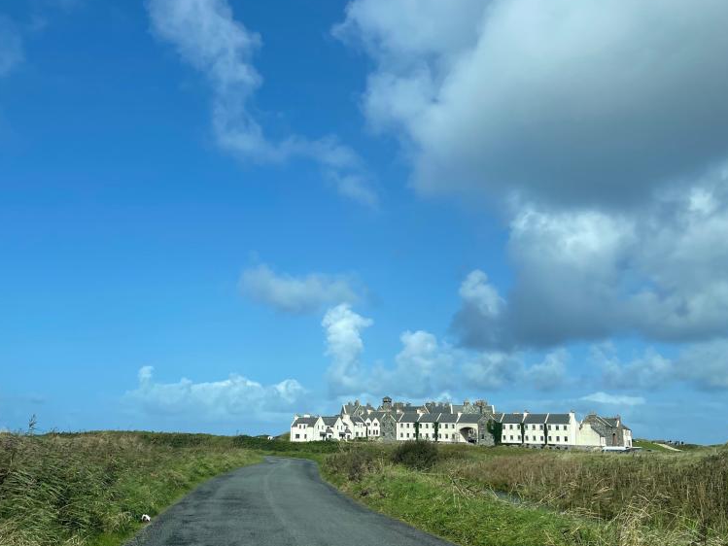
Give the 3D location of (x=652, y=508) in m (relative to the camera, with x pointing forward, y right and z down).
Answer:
(16.80, 7.29, 5.99)

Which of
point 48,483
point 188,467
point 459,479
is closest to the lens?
point 48,483

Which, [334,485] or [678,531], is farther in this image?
[334,485]

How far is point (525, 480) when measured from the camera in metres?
30.2

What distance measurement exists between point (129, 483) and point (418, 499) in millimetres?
10235

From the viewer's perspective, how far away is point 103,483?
2010 centimetres

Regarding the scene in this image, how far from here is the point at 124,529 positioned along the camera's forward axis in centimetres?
1639

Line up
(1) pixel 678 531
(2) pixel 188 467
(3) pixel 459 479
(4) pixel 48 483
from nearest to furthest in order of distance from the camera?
(1) pixel 678 531 → (4) pixel 48 483 → (3) pixel 459 479 → (2) pixel 188 467

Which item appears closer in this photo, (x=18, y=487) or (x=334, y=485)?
(x=18, y=487)

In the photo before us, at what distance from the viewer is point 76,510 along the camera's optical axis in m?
15.6

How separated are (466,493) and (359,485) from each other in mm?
10614

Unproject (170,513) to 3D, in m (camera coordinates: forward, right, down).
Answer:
(20.69, -6.24, 7.77)

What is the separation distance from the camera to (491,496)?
20.6 meters

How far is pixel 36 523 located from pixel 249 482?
22.4 m

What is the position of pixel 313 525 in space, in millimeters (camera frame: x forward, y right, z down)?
(18135, -1426, 7073)

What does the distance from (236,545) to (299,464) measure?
154 feet

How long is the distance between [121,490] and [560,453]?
4118 cm

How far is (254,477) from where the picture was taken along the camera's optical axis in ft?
128

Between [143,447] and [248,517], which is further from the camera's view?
[143,447]

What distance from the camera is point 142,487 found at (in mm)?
23145

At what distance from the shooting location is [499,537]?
14.5 m

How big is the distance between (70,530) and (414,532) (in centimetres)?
847

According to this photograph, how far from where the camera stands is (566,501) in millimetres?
21963
